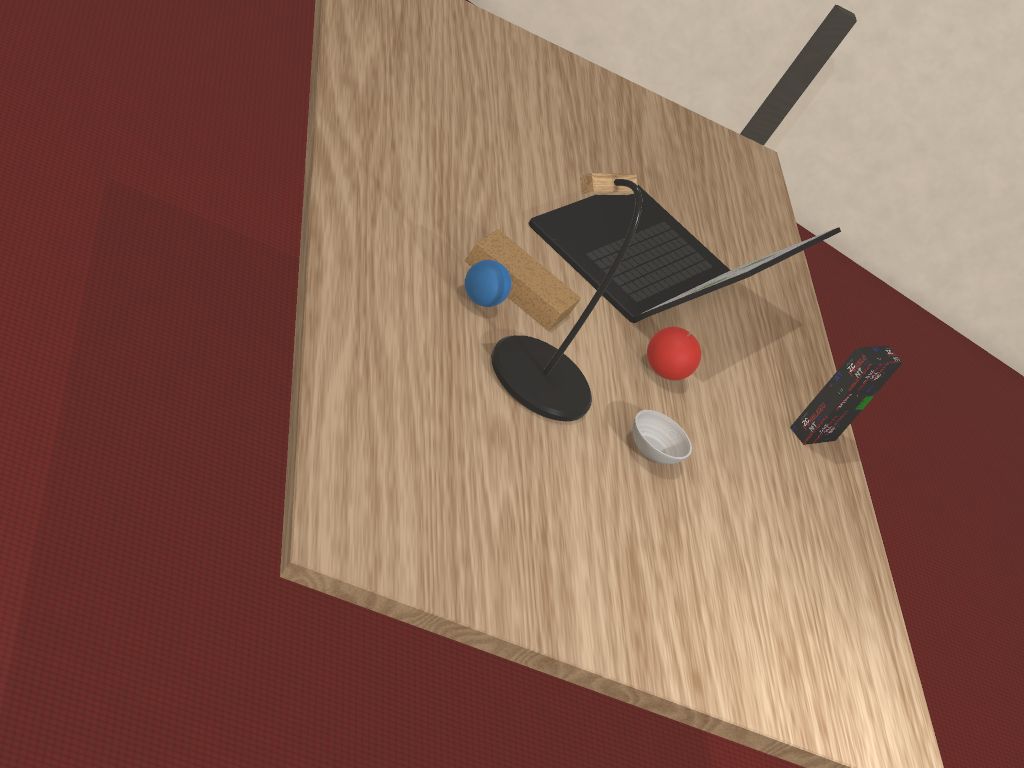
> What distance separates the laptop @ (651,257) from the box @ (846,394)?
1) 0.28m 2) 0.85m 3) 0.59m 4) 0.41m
4
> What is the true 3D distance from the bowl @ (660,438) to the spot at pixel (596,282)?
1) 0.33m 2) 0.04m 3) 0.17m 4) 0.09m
1
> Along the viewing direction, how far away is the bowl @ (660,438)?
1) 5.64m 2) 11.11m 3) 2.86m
3
